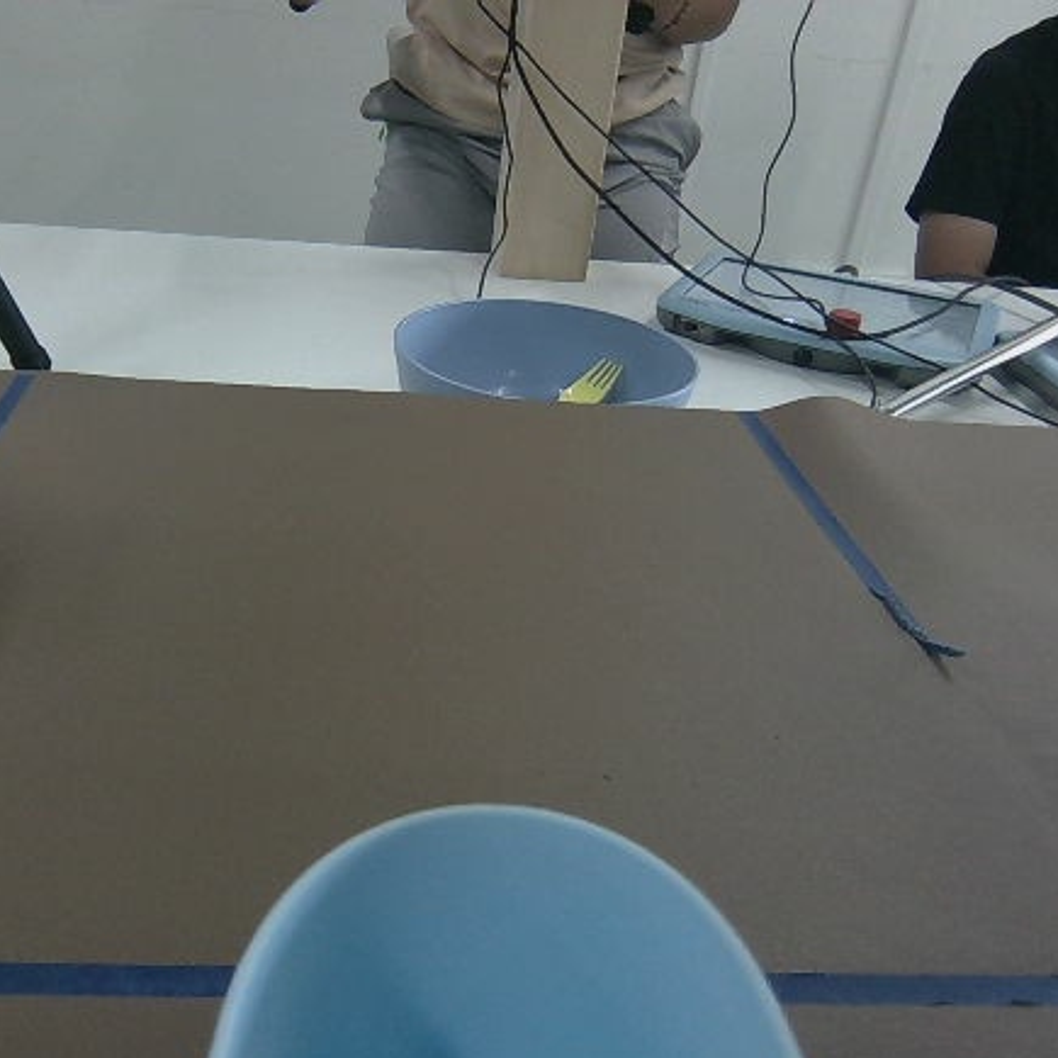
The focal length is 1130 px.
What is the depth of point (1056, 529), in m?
0.545
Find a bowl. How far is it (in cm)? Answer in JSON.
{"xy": [524, 351], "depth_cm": 80.0}
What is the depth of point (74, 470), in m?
0.515
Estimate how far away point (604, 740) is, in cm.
38.0
